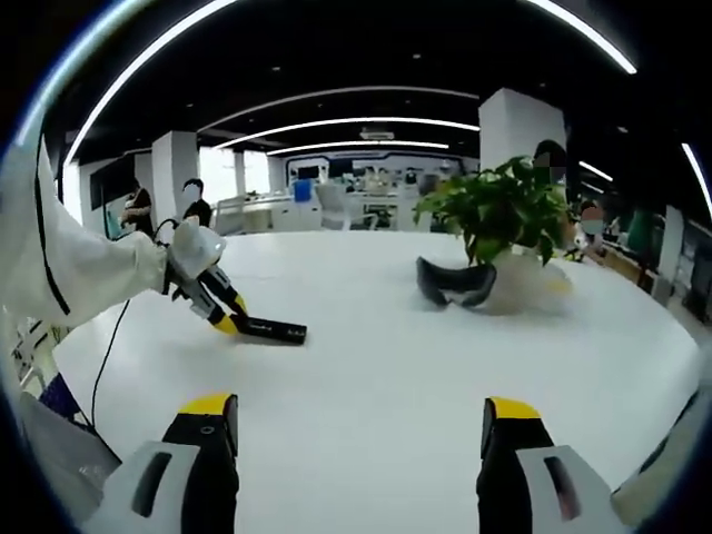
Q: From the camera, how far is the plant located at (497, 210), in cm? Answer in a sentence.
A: In camera coordinates, the plant located at (497, 210) has a depth of 37.9 centimetres.
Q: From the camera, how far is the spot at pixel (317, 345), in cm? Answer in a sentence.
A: In camera coordinates, the spot at pixel (317, 345) has a depth of 36.0 centimetres.
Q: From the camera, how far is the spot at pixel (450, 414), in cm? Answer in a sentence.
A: In camera coordinates, the spot at pixel (450, 414) has a depth of 23.1 centimetres.
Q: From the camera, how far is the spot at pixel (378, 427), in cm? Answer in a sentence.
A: In camera coordinates, the spot at pixel (378, 427) has a depth of 22.4 centimetres.
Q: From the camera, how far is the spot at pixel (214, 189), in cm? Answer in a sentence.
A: In camera coordinates, the spot at pixel (214, 189) has a depth of 404.7 centimetres.
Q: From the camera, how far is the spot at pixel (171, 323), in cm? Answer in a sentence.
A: In camera coordinates, the spot at pixel (171, 323) has a depth of 40.4 centimetres.
